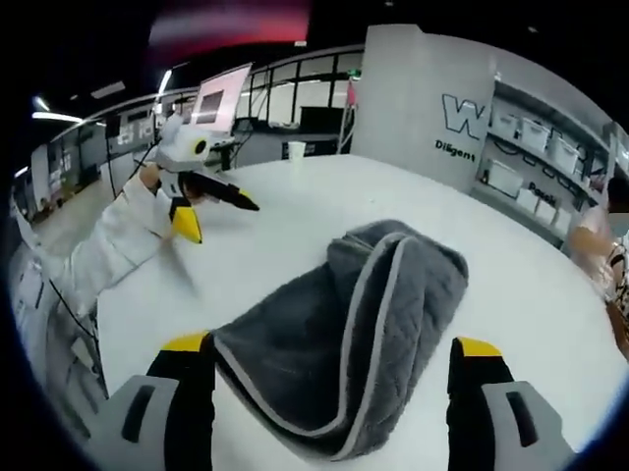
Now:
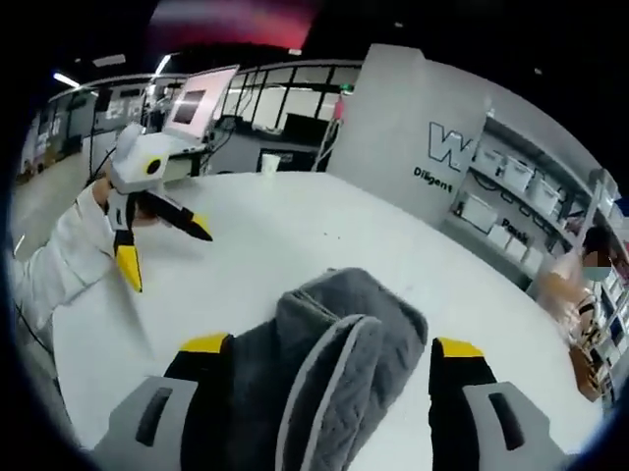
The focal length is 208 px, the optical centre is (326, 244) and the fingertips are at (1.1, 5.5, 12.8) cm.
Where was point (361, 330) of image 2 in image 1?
[406, 245]
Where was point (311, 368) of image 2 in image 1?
[368, 277]
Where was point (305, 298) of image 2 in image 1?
[352, 240]
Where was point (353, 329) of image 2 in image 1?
[399, 243]
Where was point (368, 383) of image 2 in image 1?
[420, 299]
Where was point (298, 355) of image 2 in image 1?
[353, 283]
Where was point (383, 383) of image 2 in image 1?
[433, 307]
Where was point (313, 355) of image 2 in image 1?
[367, 268]
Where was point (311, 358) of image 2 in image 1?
[366, 270]
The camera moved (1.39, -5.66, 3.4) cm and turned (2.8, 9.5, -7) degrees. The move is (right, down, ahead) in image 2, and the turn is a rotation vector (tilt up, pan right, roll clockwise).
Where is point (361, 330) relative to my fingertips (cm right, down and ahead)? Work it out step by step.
Match in image 1: (406, 245)
Lens distortion: too large to triangulate
Estimated depth ~ 16.8 cm
Right of the camera ~ 3.0 cm
Down from the camera ~ 7.5 cm
From the fingertips = (right, down, depth) - fingertips = (3.0, 7.5, 16.8) - (1.1, 5.5, 12.8) = (1.9, 2.0, 4.0) cm
Between the fingers? no
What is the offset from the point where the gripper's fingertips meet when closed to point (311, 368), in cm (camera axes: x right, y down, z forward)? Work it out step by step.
Match in image 1: (368, 277)
Lens distortion: too large to triangulate
Estimated depth ~ 14.0 cm
Right of the camera ~ -1.2 cm
Down from the camera ~ 9.7 cm
From the fingertips = (right, down, depth) - fingertips = (-1.2, 9.7, 14.0) - (1.1, 5.5, 12.8) = (-2.3, 4.2, 1.2) cm
Between the fingers? no
